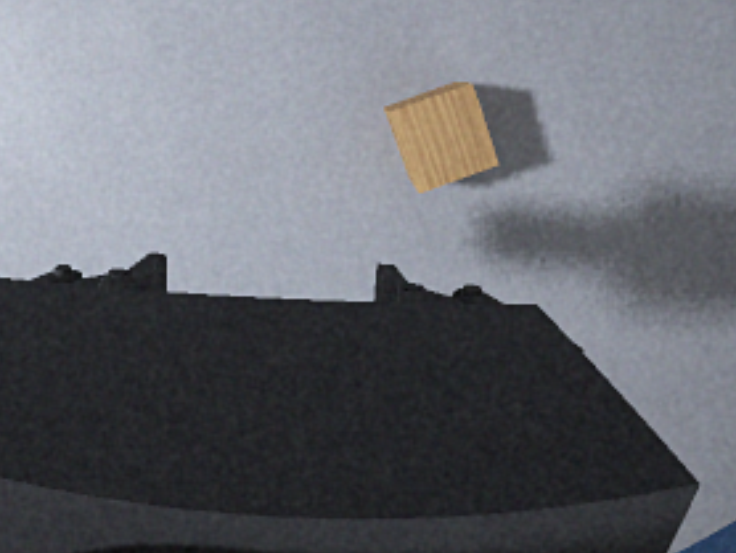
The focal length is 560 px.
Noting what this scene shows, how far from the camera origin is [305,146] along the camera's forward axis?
26.0 cm

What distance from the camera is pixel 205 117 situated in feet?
0.829

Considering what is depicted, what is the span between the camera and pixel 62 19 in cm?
23.0

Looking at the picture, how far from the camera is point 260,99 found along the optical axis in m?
0.251

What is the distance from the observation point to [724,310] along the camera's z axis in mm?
305

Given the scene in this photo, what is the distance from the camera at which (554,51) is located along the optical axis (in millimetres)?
249

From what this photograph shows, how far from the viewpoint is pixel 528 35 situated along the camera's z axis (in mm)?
246
